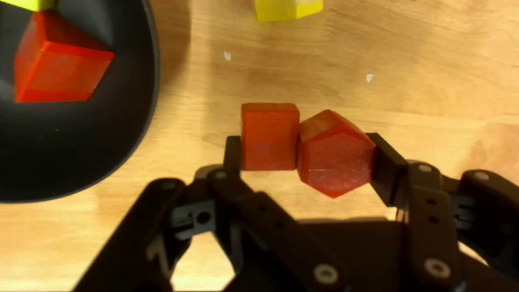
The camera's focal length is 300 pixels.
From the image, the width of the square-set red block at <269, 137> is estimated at 1.1 in.
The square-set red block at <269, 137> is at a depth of 5.8 in.
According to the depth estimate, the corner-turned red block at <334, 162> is 5.6 in from the camera.
